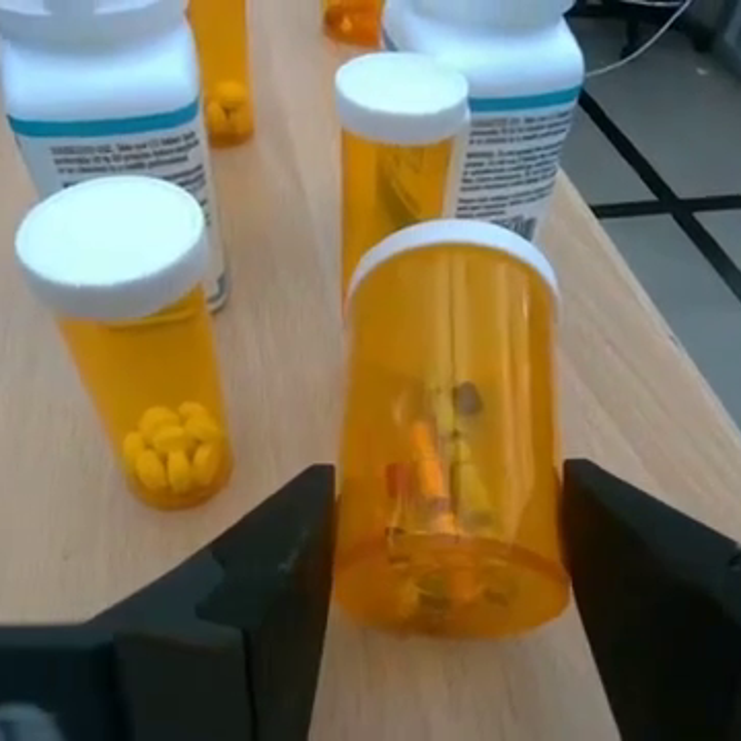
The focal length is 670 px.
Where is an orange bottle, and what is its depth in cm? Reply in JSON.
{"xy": [451, 422], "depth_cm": 9.8}
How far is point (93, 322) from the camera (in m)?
0.09
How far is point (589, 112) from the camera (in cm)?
230.1
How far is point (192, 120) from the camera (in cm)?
13.3
